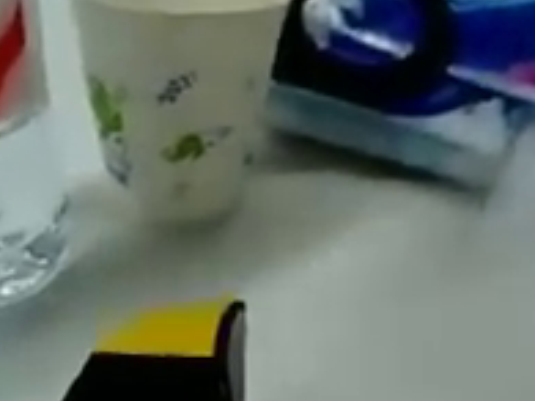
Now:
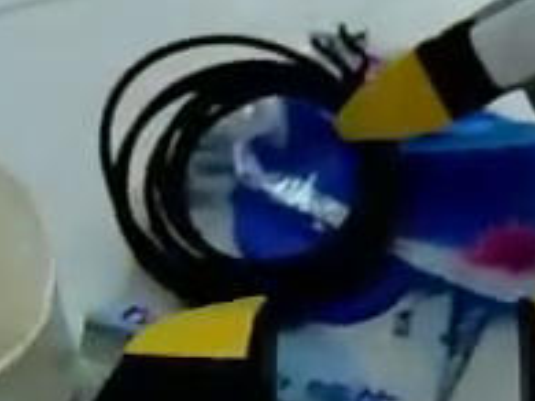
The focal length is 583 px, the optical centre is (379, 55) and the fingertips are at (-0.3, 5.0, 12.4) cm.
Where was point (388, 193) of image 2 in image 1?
[441, 36]
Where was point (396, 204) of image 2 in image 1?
[451, 40]
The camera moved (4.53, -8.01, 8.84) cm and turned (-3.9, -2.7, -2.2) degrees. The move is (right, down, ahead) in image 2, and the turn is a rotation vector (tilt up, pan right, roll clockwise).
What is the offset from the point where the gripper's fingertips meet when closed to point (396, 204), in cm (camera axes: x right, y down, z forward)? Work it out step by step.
In image 1: (451, 40)
Lens distortion: small
Corrected for the turn = (451, 40) rotated by (3.9, 2.7, 2.2) degrees = (481, 3)
Disparity in y = 3 - 204 = -201 px
Pixels from centre = 3 - 55 = -52 px
Depth = (focal length * move down - pixels from centre * move ahead) / disparity = (583 * (-8.01) - (-52) * 8.84) / (-201) = (-4669.83 - (-459.68)) / (-201) = -4210.15 / (-201) = 20.9 cm
Right of the camera ≈ 0.6 cm
Down from the camera ≈ 5.5 cm
From the fingertips = (right, down, depth) - fingertips = (0.6, 5.5, 20.9) - (-0.3, 5.0, 12.4) = (0.9, 0.5, 8.5) cm
Between the fingers? no
